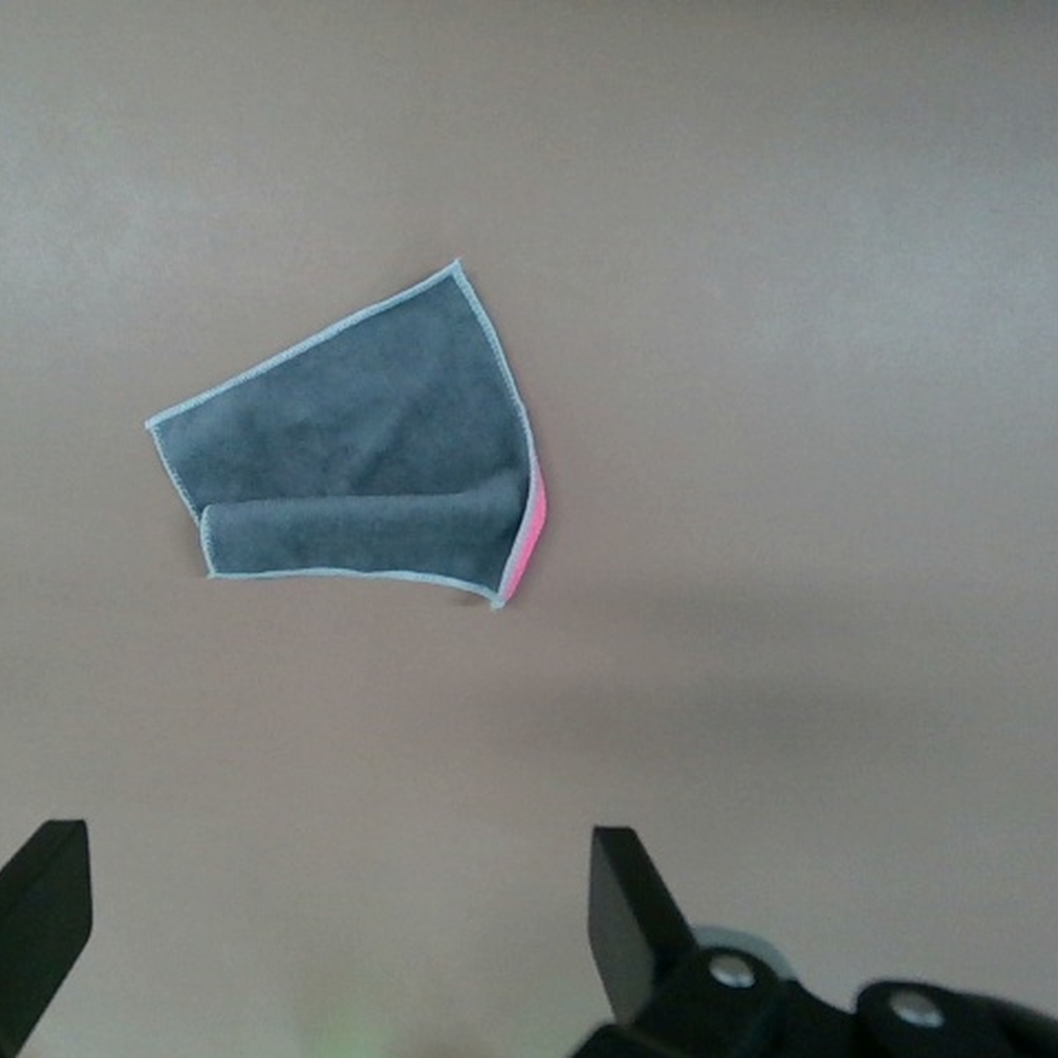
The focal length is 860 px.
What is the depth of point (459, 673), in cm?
60.2
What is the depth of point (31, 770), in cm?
61.6
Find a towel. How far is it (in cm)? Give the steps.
Position in the image: (371, 452)
Edges: (211, 570), (525, 410)
Size in the image = sqrt((525 - 211)**2 + (570 - 410)**2) = 352 px
Physical size ~ 23.9 cm
Distance = focal length * physical size / size in the image = 860 * 23.9 / 352 = 58.4 cm
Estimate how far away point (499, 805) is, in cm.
62.0
